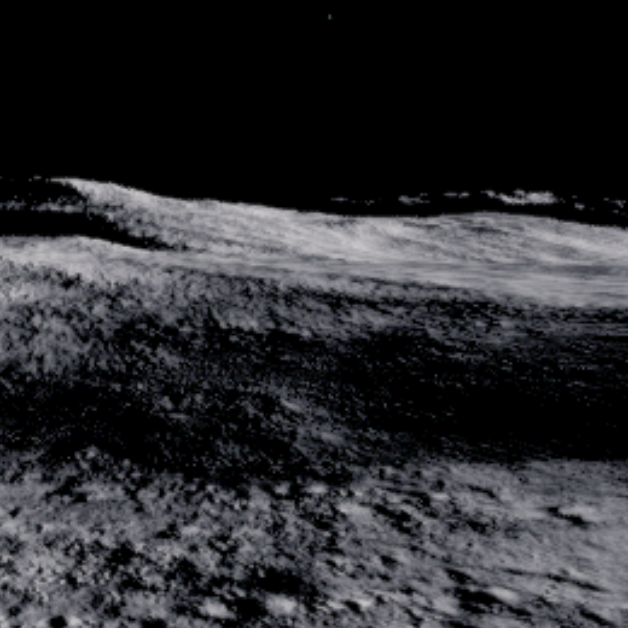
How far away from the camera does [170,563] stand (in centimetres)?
2044

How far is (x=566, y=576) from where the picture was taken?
58.5ft

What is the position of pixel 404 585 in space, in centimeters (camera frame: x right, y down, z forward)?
(182, 597, 1775)

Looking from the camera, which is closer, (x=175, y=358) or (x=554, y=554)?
(x=554, y=554)

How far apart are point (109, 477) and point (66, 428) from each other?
378 inches

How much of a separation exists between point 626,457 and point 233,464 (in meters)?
15.2

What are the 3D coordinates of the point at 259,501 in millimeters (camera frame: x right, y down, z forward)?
(-2141, 6629, 27702)

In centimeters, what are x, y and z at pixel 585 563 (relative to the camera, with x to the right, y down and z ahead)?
(589, 559, 1868)

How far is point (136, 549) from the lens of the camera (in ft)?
72.3

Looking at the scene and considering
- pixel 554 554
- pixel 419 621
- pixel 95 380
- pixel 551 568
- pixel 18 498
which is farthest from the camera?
pixel 95 380

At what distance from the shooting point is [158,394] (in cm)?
4689

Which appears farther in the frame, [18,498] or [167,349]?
[167,349]

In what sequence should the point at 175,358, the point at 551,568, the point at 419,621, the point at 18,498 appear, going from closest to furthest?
the point at 419,621
the point at 551,568
the point at 18,498
the point at 175,358

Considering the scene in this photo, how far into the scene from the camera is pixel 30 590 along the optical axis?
17958 mm

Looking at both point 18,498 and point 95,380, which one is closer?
point 18,498

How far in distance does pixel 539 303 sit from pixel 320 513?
56377mm

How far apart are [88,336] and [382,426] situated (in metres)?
31.8

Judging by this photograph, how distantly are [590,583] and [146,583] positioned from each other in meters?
9.85

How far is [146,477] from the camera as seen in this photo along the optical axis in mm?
32089

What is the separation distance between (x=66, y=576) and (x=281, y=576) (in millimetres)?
5543

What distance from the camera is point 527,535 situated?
21.7m

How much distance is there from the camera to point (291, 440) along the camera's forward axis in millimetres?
37045

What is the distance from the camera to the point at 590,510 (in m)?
23.8
